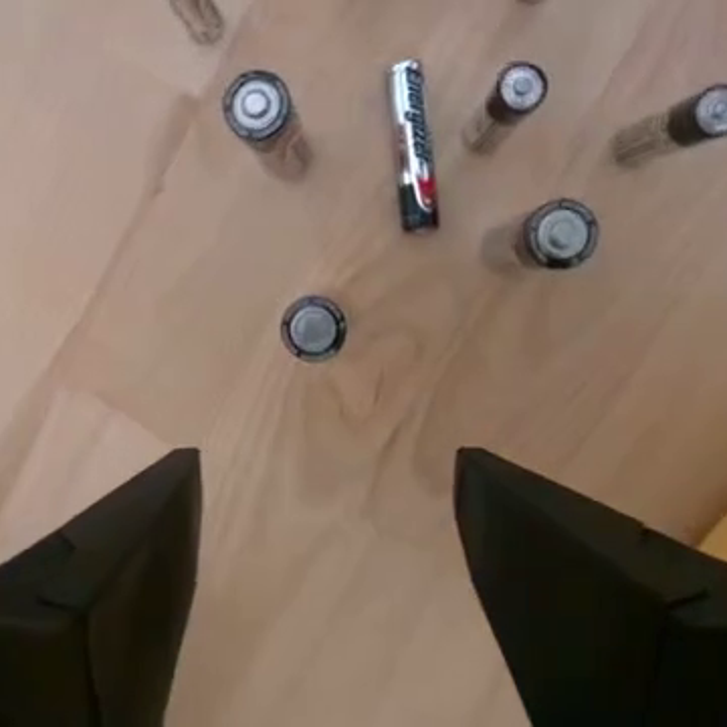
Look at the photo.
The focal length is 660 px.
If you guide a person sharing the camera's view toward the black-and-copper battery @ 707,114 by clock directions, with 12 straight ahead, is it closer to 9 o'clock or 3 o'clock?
3 o'clock.
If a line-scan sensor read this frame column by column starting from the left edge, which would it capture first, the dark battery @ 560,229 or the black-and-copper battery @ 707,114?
The dark battery.
